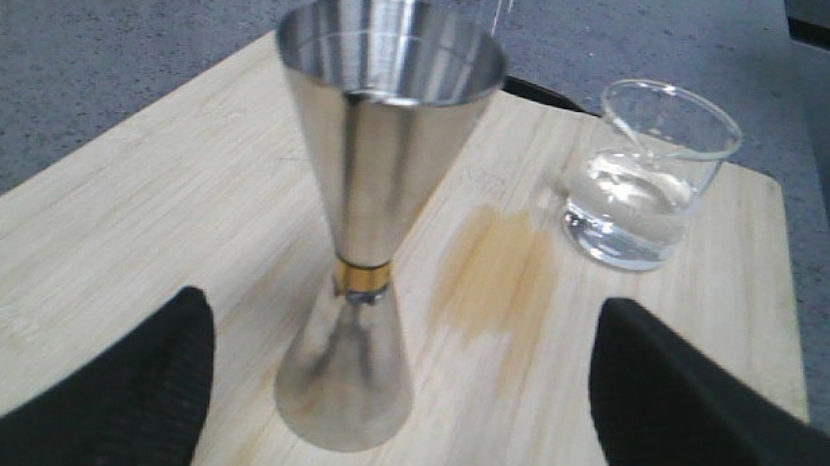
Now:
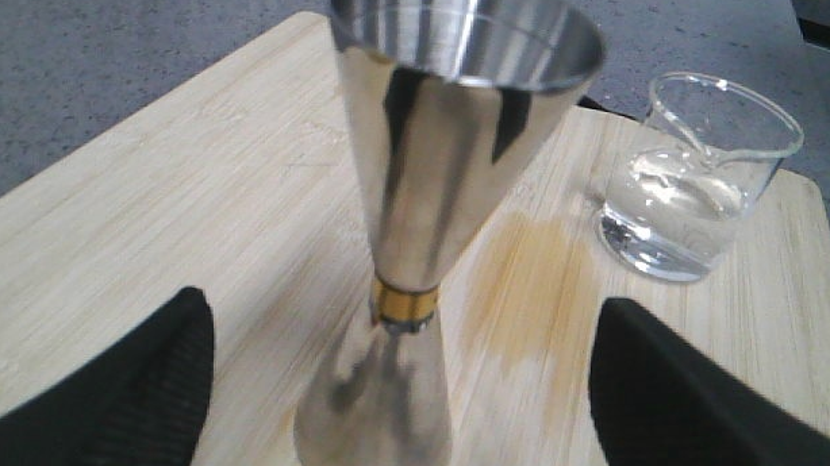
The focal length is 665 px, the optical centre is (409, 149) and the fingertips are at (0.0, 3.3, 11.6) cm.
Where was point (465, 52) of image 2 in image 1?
[400, 67]
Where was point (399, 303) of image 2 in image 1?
[358, 277]
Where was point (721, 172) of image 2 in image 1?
[671, 170]
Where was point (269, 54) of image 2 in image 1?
[266, 56]
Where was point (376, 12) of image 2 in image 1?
[320, 38]
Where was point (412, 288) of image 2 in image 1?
[366, 264]
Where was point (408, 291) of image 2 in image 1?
[363, 266]
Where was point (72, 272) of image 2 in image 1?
[83, 249]
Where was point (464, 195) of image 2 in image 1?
[401, 189]
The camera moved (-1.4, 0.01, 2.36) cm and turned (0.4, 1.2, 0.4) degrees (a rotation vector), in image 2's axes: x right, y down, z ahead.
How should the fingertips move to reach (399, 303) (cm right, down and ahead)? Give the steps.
Same point in image 1: (358, 277)
Lens distortion: small
Without the rotation = (358, 277) rotated by (-0.4, -1.2, -0.4) degrees = (345, 282)
Parallax in x = 345 − 399 = -54 px
Pixels from centre = 345 − 409 = -64 px
Depth = (focal length × move right − pixels from centre × move ahead) / parallax = (665 × (-1.4) − (-64) × 2.36) / (-54) = (-931 − (-151.04)) / (-54) = -779.96 / (-54) = 14.4 cm
Right of the camera = (x − centre x) × depth / focal length = (399 − 409) × 14.4 / 665 = -0.2 cm
Down from the camera = (y − centre y) × depth / focal length = (303 − 149) × 14.4 / 665 = 3.3 cm
Offset = (right, down, depth) − fingertips = (-0.2, 3.3, 14.4) − (0.0, 3.3, 11.6) = (-0.2, 0.0, 2.8) cm
Is that point where the fingertips would close? no
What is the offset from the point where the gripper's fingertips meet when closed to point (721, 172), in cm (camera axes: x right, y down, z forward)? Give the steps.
Same point in image 1: (671, 170)
Lens distortion: small
Without the rotation = (671, 170) rotated by (-0.4, -1.2, -0.4) degrees = (655, 173)
Parallax in x = 655 − 721 = -66 px
Pixels from centre = 655 − 409 = 246 px
Depth = (focal length × move right − pixels from centre × move ahead) / parallax = (665 × (-1.4) − 246 × 2.36) / (-66) = (-931 − 580.56) / (-66) = -1511.56 / (-66) = 22.9 cm
Right of the camera = (x − centre x) × depth / focal length = (721 − 409) × 22.9 / 665 = 10.7 cm
Down from the camera = (y − centre y) × depth / focal length = (172 − 149) × 22.9 / 665 = 0.8 cm
Offset = (right, down, depth) − fingertips = (10.7, 0.8, 22.9) − (0.0, 3.3, 11.6) = (10.7, -2.5, 11.3) cm
Is that point where the fingertips would close? no
